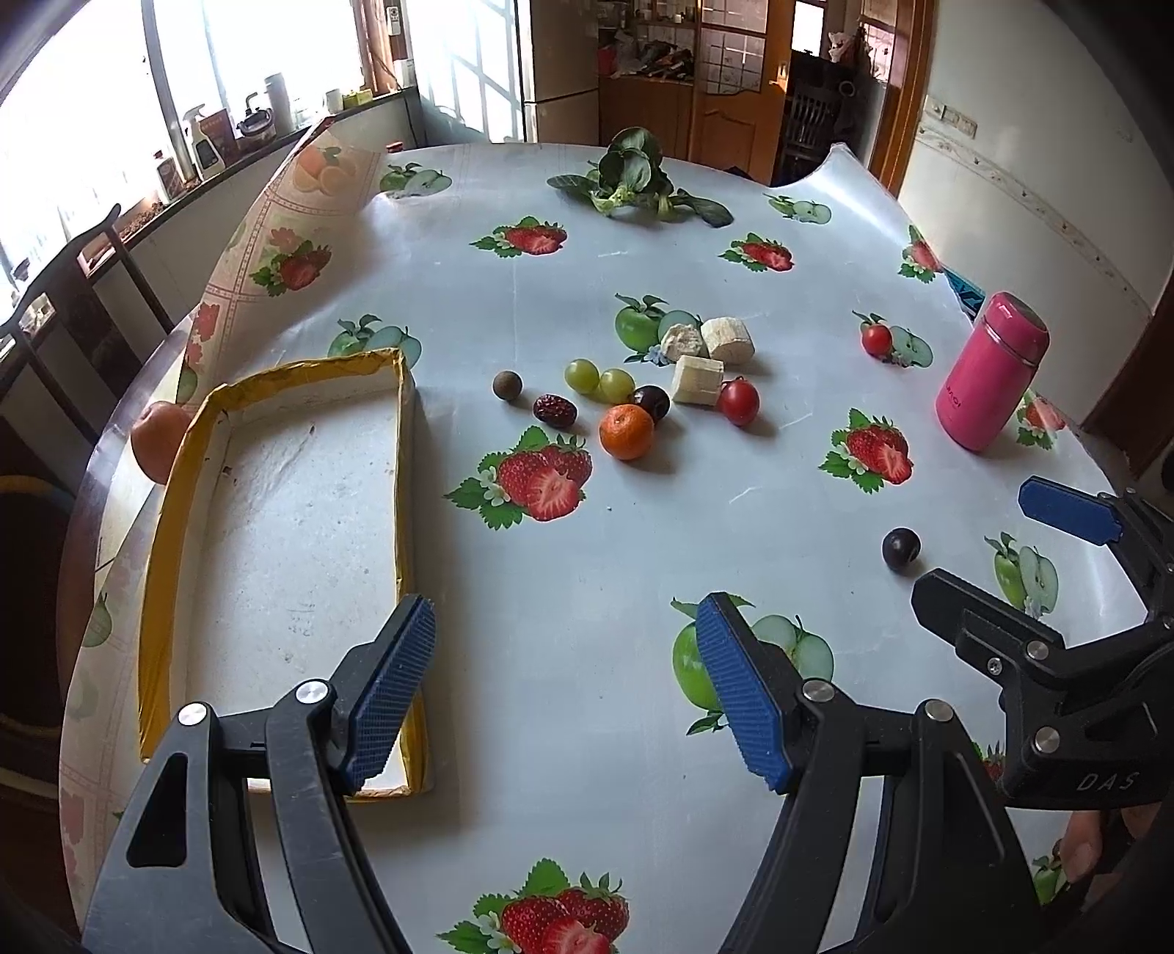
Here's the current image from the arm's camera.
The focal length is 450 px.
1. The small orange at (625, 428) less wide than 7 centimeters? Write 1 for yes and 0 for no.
1
